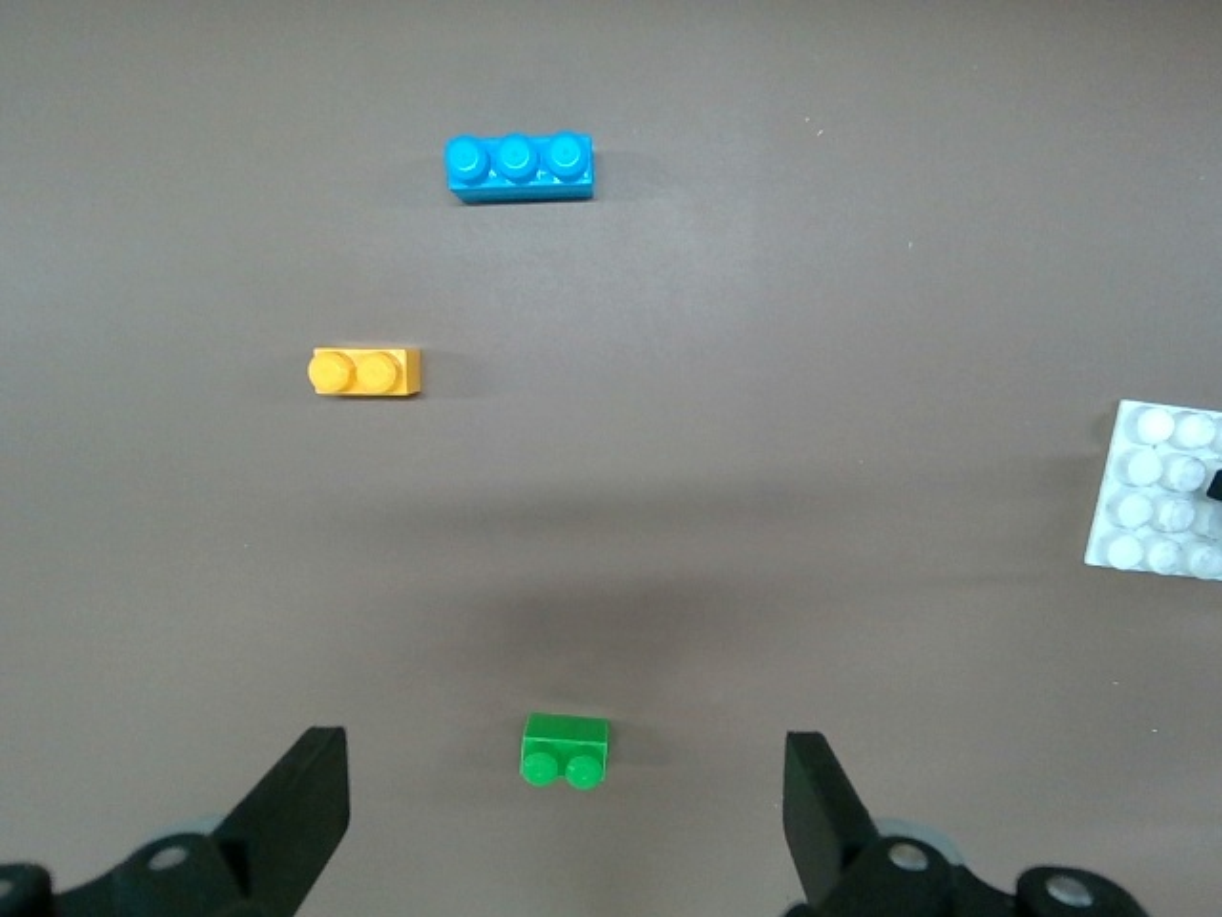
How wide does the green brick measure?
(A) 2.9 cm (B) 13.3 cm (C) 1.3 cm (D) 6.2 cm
(D)
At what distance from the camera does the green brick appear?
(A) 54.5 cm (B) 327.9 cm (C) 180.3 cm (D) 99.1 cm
(A)
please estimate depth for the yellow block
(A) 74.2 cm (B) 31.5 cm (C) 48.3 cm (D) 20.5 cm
(C)
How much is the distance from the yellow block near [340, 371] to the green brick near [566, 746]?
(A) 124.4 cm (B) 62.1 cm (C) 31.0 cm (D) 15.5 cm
(C)
